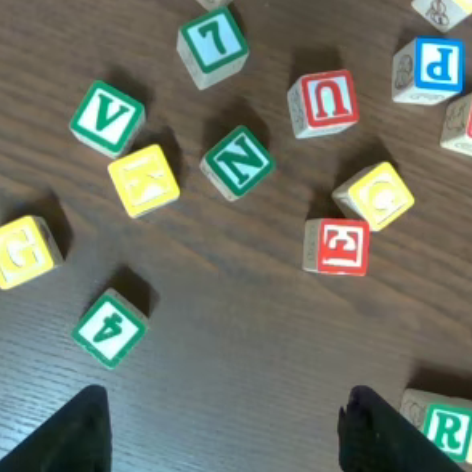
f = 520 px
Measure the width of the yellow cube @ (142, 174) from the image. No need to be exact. The yellow cube @ (142, 174): about 29mm.
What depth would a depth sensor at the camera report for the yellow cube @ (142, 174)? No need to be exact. Roughly 277mm from the viewpoint.
